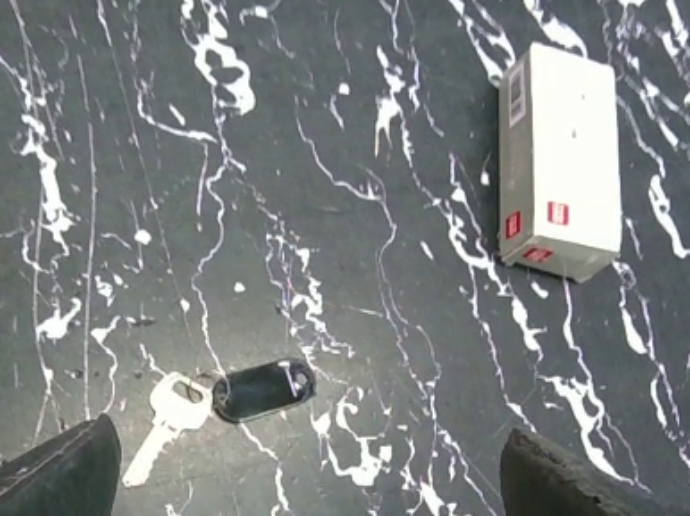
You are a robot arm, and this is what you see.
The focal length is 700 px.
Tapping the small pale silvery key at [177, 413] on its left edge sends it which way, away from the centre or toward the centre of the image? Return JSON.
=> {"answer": "toward the centre"}
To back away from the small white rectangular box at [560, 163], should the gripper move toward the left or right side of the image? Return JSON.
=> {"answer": "left"}
